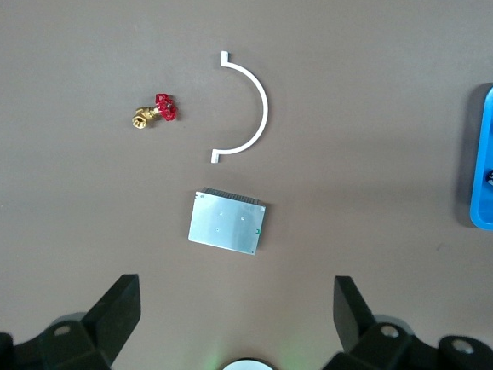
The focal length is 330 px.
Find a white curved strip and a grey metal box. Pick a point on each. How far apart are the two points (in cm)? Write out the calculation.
White curved strip: at (225, 63), depth ≈ 57.6 cm
Grey metal box: at (226, 220), depth ≈ 61.2 cm
Offset across the image ≈ 27.9 cm
Depth offset = 61.2 − 57.6 = 3.6 cm
Straight-line distance = √(offset across the image² + depth offset²) = √(27.9² + 3.6²) = 28.1 cm
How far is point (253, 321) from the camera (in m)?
0.690
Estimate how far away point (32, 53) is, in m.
0.612
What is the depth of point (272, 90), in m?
0.596
